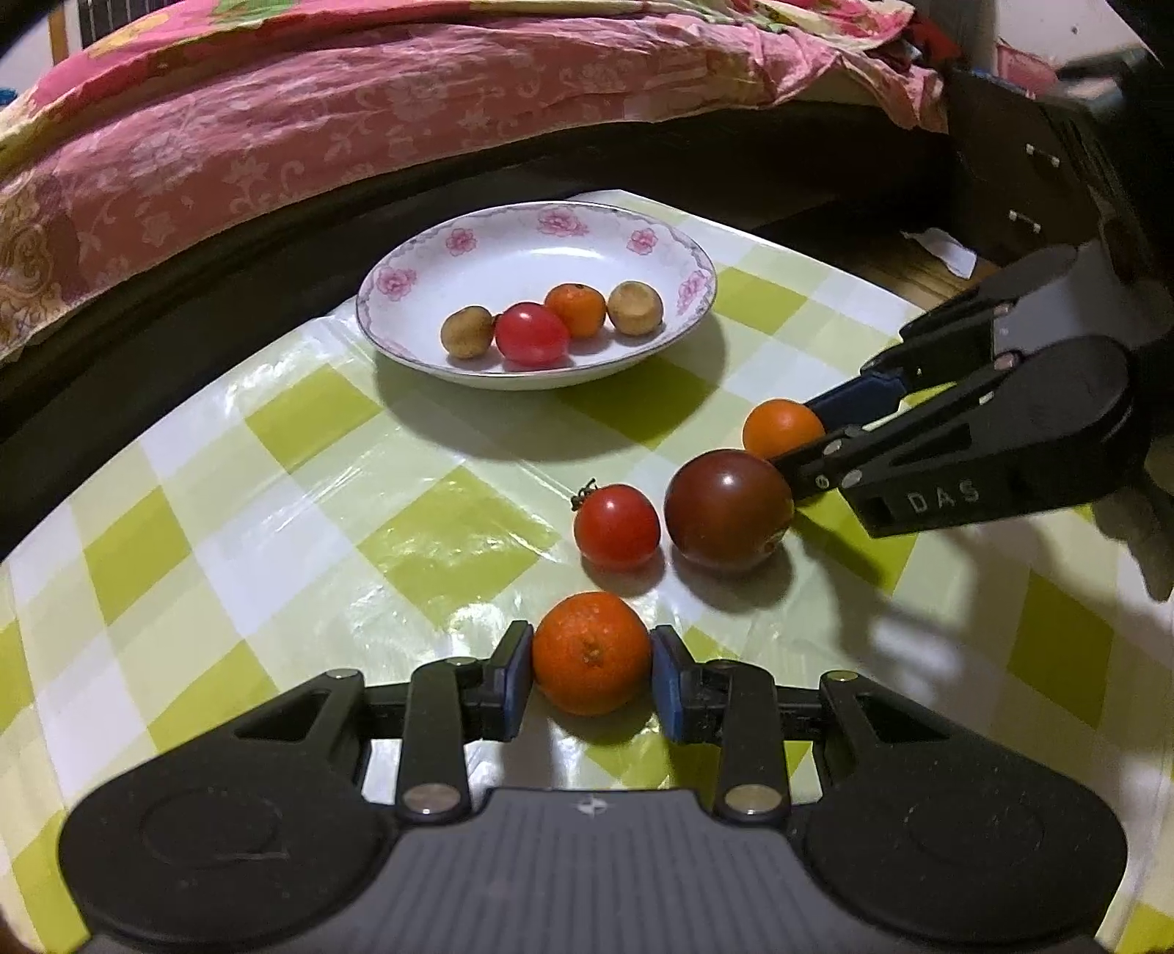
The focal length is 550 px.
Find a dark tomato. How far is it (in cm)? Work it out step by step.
Position in the image: (727, 505)
Edges: (672, 478), (779, 541)
Span in pixels = √((779 - 672)² + (541 - 478)²) = 124 px
Physical span ≈ 4.0 cm
Depth = focal length · physical span / span in pixels = 550 · 4.0 / 124 = 17.7 cm
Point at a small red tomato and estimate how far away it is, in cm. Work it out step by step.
Position in the image: (617, 525)
Edges: (615, 484), (615, 571)
Span in pixels = 571 - 484 = 87 px
Physical span ≈ 2.9 cm
Depth = focal length · physical span / span in pixels = 550 · 2.9 / 87 = 18.3 cm
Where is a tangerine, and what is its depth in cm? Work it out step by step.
Position in the image: (588, 650)
Edges: (557, 604), (624, 704)
Span in pixels = √((624 - 557)² + (704 - 604)²) = 120 px
Physical span ≈ 3.3 cm
Depth = focal length · physical span / span in pixels = 550 · 3.3 / 120 = 15.1 cm
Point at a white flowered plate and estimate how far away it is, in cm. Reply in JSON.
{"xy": [499, 256], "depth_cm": 31.1}
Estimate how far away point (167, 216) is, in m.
0.200
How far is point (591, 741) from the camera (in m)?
0.151
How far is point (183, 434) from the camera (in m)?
0.228
